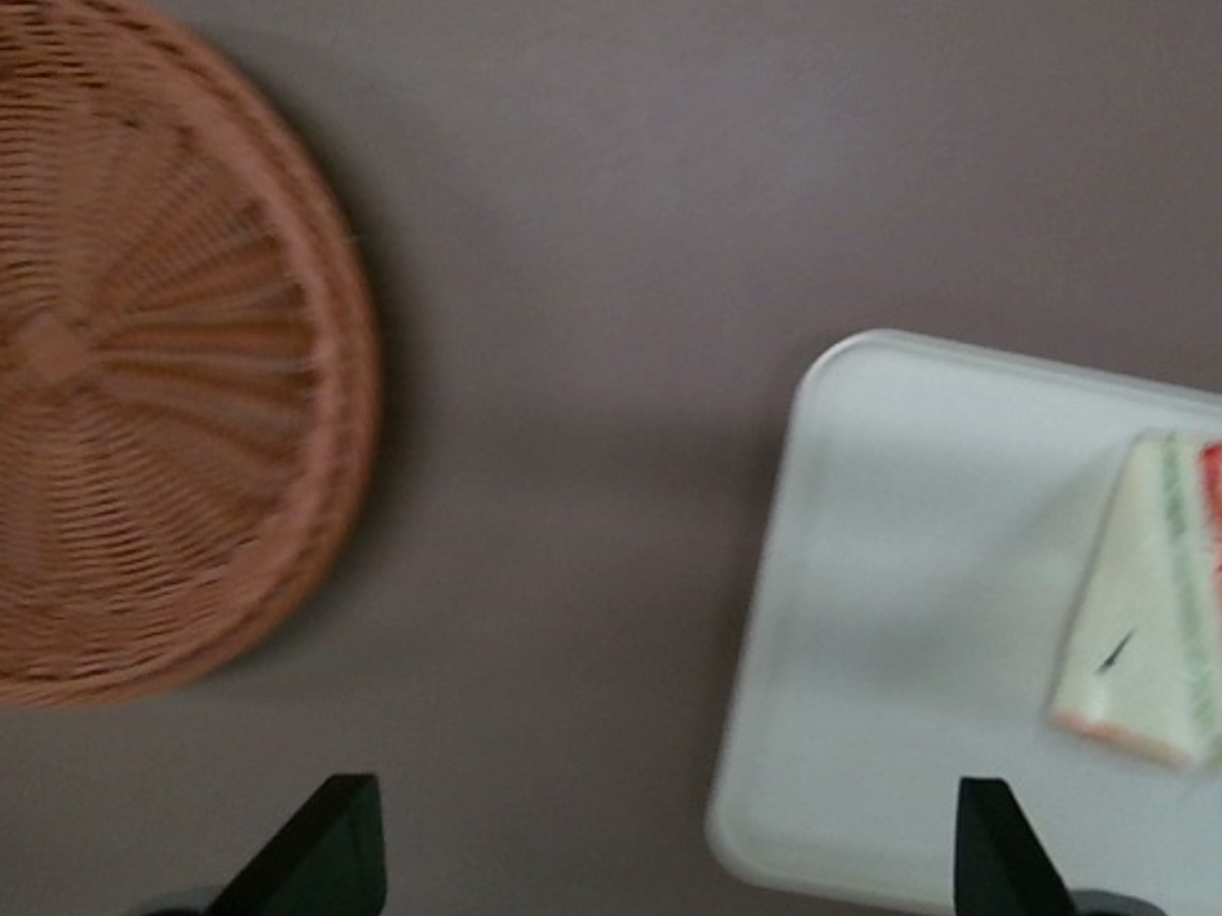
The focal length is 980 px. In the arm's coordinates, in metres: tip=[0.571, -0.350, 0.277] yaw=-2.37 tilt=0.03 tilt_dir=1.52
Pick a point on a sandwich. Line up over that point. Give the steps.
Sandwich: at (1175, 596)
Going straight down, the gripper lands at: (730, 481)
Gap right in the image ≈ 0.194 m
Gap up in the image ≈ -0.050 m
Image right, in the arm's axes = (cos(yaw), sin(yaw)) = (cos(-2.37), sin(-2.37)) = (-0.717, -0.697)
Image up, in the arm's axes = (-sin(yaw), cos(yaw)) = (0.697, -0.717)
Move = gap right × image right + gap up × image up = 0.194 × (-0.717, -0.697) + (-0.050) × (0.697, -0.717) = (-0.174, -0.099) m
Target = tip + move = (0.571, -0.350) + (-0.174, -0.099) = (0.397, -0.449) m
Distance to move = √((-0.174)² + (-0.099)²) = 0.200 m
Lined up before moving (within 0.02 m)? 0.200 ≥ 0.02, so no
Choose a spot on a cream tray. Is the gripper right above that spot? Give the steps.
Cream tray: at (894, 618)
Going straight down, the gripper lands at: (730, 481)
Gap right in the image ≈ 0.074 m
Gap up in the image ≈ -0.065 m
Image right, in the arm's axes = (cos(yaw), sin(yaw)) = (cos(-2.37), sin(-2.37)) = (-0.717, -0.697)
Image up, in the arm's axes = (-sin(yaw), cos(yaw)) = (0.697, -0.717)
Move = gap right × image right + gap up × image up = 0.074 × (-0.717, -0.697) + (-0.065) × (0.697, -0.717) = (-0.098, -0.005) m
Target = tip + move = (0.571, -0.350) + (-0.098, -0.005) = (0.473, -0.355) m
Distance to move = √((-0.098)² + (-0.005)²) = 0.098 m
Lined up (within 0.02 m)? 0.098 ≥ 0.02, so no
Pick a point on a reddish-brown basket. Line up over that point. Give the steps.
Reddish-brown basket: at (116, 342)
Going straight down, the gripper lands at: (730, 481)
Gap right in the image ≈ -0.259 m
Gap up in the image ≈ 0.065 m
Image right, in the arm's axes = (cos(yaw), sin(yaw)) = (cos(-2.37), sin(-2.37)) = (-0.717, -0.697)
Image up, in the arm's axes = (-sin(yaw), cos(yaw)) = (0.697, -0.717)
Move = gap right × image right + gap up × image up = -0.259 × (-0.717, -0.697) + 0.065 × (0.697, -0.717) = (0.231, 0.134) m
Target = tip + move = (0.571, -0.350) + (0.231, 0.134) = (0.802, -0.216) m
Distance to move = √(0.231² + 0.134²) = 0.267 m
Lined up before moving (within 0.02 m)? 0.267 ≥ 0.02, so no
